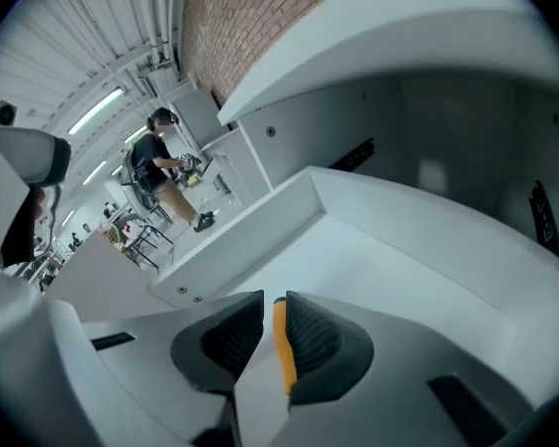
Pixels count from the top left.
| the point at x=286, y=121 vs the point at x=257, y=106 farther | the point at x=286, y=121 |
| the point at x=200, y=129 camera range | 64.1 in |
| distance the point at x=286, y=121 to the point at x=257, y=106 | 2.5 in |
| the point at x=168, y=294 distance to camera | 6.7 in |
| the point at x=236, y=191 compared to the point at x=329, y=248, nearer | the point at x=329, y=248 |
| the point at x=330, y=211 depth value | 9.3 in |
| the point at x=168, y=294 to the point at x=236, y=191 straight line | 57.3 in |
